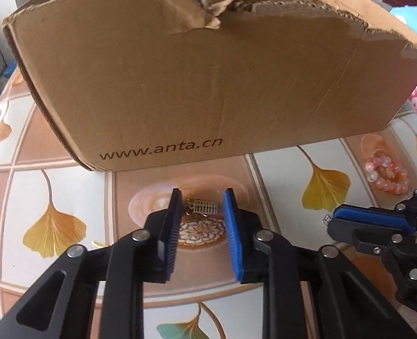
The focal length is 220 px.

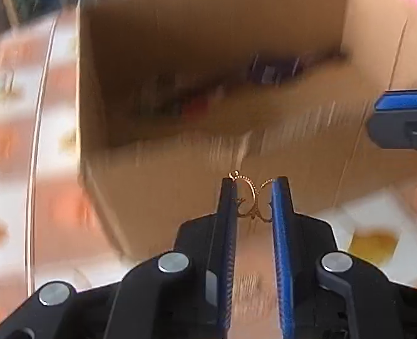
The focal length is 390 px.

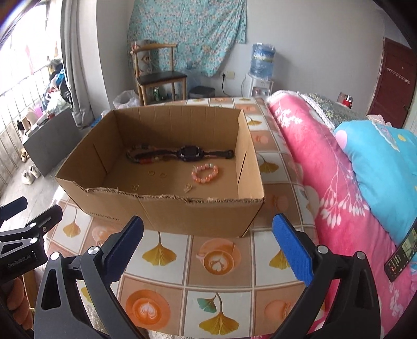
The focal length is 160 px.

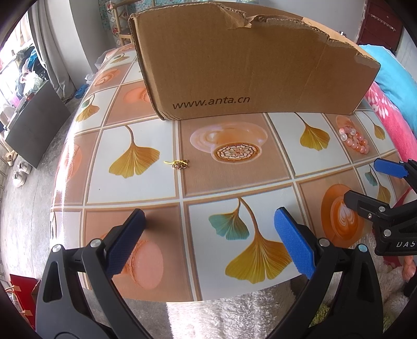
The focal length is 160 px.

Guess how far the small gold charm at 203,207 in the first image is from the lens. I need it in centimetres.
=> I'd estimate 13.2 centimetres.
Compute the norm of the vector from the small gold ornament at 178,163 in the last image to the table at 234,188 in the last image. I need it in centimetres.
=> About 5.2 centimetres apart.
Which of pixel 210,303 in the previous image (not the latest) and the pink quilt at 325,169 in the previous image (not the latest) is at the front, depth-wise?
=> Going with pixel 210,303 in the previous image (not the latest).
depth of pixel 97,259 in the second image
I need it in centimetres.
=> Estimated at 27.3 centimetres.
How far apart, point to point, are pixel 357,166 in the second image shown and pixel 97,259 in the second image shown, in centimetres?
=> It comes to 19.8 centimetres.
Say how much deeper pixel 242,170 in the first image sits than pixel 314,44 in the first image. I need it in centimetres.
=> Roughly 7.2 centimetres.
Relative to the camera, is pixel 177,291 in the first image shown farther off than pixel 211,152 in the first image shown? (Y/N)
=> N
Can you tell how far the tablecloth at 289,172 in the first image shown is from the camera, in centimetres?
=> That's 14.9 centimetres.
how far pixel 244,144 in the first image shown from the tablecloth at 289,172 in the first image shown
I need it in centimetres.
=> Estimated: 4.2 centimetres.
